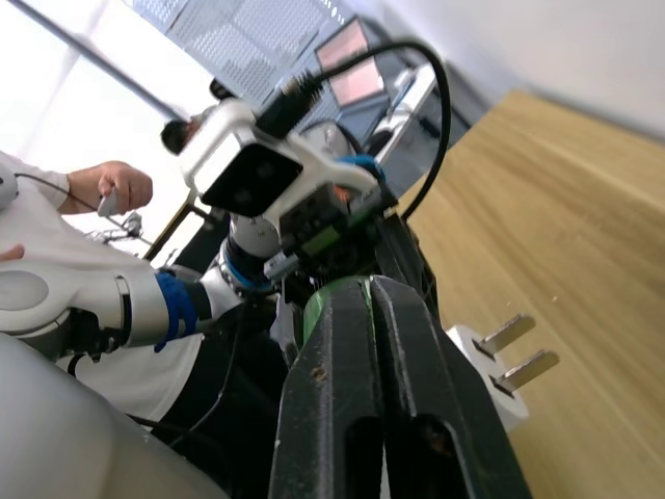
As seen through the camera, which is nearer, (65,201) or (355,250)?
(355,250)

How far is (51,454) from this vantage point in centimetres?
20.2

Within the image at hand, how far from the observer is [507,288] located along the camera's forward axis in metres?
0.41

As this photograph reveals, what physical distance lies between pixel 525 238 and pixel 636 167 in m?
0.12

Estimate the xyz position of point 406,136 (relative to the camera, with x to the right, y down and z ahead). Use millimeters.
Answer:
(188, -284, 1008)

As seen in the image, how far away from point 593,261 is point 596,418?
139 mm

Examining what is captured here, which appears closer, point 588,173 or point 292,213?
point 292,213

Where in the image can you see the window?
(72,94)

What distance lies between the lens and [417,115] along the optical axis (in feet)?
3.23

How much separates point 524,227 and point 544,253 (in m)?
0.05

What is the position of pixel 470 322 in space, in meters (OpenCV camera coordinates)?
(0.145, 0.075, 0.424)

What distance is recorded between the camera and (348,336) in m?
0.07

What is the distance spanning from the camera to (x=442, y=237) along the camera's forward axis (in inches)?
21.55

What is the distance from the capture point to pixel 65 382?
0.24 metres

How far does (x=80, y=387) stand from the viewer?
0.25 meters

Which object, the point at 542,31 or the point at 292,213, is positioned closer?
the point at 292,213

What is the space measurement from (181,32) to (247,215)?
1683mm

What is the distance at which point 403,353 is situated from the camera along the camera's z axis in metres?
0.07
